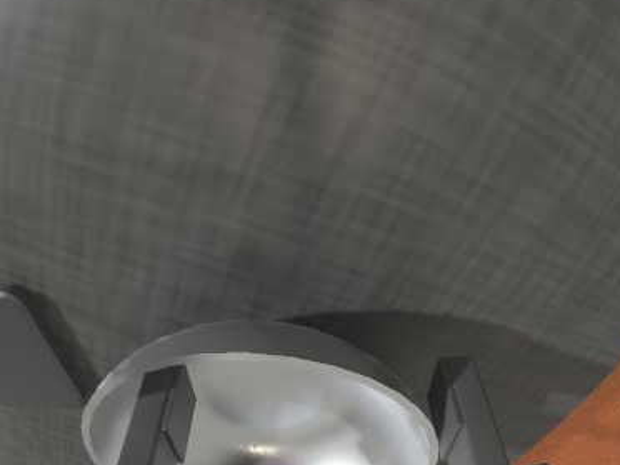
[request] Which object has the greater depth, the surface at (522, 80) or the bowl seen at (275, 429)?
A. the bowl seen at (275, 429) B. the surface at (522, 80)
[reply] A. the bowl seen at (275, 429)
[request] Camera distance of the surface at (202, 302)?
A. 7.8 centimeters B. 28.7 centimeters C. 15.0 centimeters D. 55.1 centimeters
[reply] C. 15.0 centimeters
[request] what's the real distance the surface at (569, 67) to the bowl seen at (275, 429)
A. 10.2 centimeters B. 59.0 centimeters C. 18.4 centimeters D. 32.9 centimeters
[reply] C. 18.4 centimeters
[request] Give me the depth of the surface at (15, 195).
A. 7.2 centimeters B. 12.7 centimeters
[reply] B. 12.7 centimeters
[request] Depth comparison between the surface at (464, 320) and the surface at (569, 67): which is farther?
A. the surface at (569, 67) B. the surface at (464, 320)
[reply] B. the surface at (464, 320)
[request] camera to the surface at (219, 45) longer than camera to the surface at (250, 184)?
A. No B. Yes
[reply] A. No
